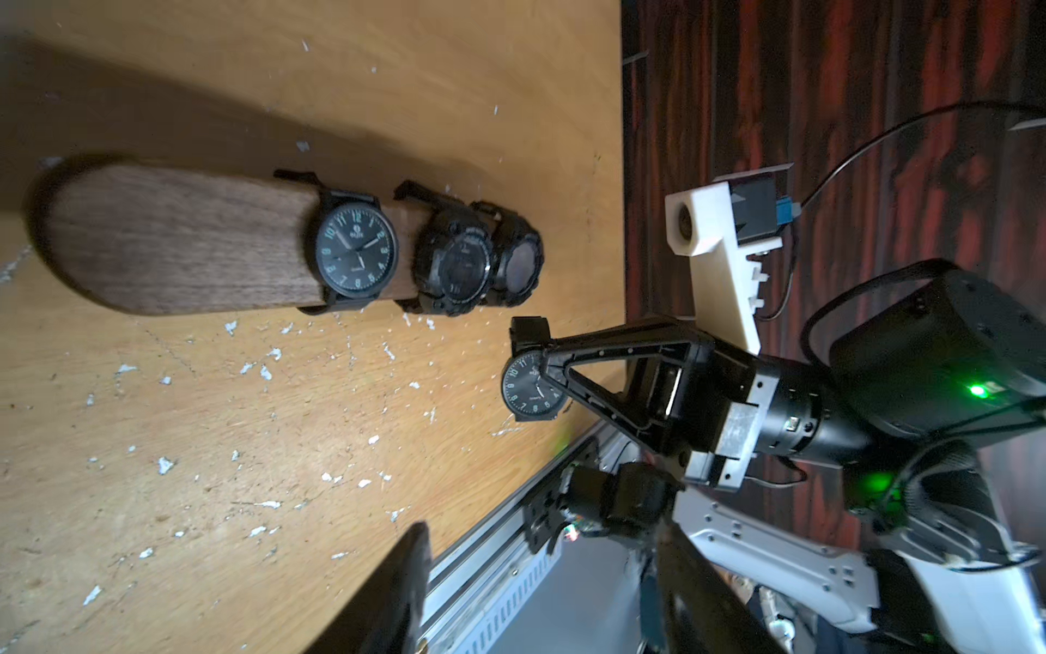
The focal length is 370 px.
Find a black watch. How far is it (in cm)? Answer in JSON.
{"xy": [350, 235], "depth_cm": 16.2}
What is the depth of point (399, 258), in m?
0.192
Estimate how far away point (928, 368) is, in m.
0.159
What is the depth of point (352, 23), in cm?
25.2
